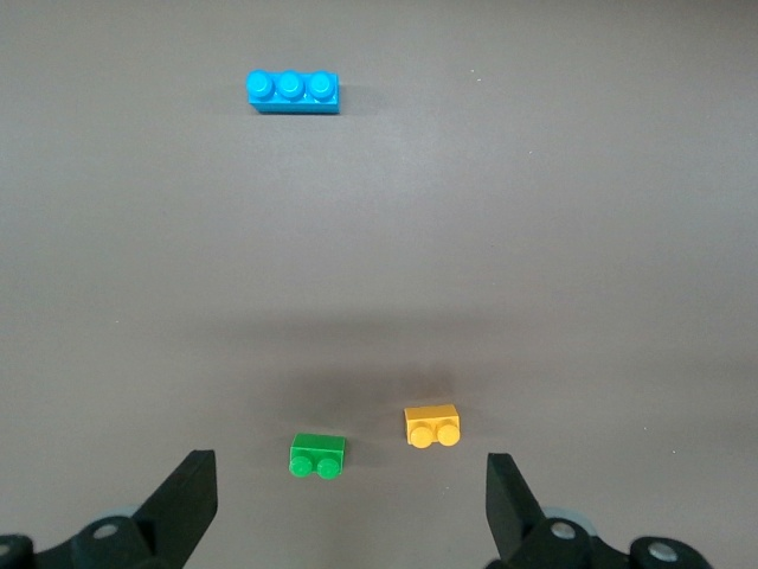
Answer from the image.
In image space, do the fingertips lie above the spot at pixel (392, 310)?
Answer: no
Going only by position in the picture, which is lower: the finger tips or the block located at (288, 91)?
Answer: the finger tips
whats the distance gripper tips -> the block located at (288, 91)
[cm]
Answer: 41.7 cm
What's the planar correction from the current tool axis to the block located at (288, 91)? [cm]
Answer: left 8.8 cm, up 23.9 cm
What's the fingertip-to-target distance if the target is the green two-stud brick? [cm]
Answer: 40.4 cm
